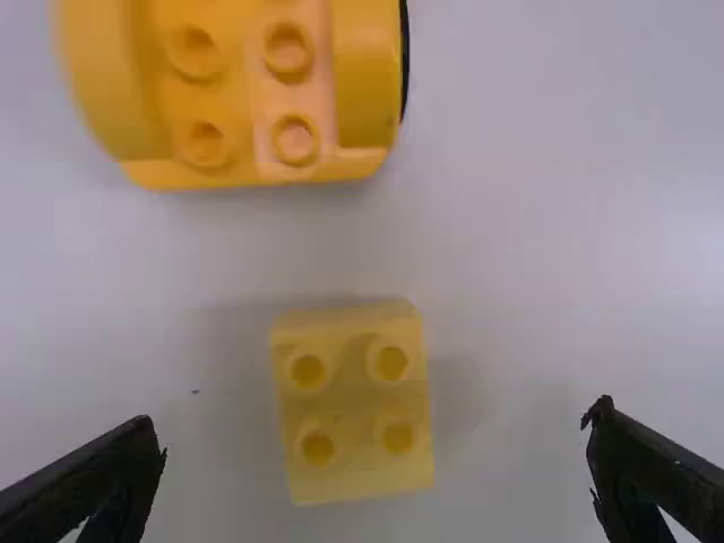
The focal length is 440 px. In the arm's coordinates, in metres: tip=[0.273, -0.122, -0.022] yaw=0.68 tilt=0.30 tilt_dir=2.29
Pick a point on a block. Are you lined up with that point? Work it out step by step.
Block: at (351, 364)
Going straight down, the gripper lands at: (374, 436)
Gap right in the image ≈ -0.004 m
Gap up in the image ≈ 0.017 m
Image right, in the arm's axes = (cos(yaw), sin(yaw)) = (cos(0.68), sin(0.68)) = (0.778, 0.629)
Image up, in the arm's axes = (-sin(yaw), cos(yaw)) = (-0.629, 0.778)
Move = gap right × image right + gap up × image up = -0.004 × (0.778, 0.629) + 0.017 × (-0.629, 0.778) = (-0.014, 0.011) m
Target = tip + move = (0.273, -0.122) + (-0.014, 0.011) = (0.259, -0.111) m
Distance to move = √((-0.014)² + 0.011²) = 0.018 m
Lined up (within 0.02 m)? 0.018 < 0.02, so yes
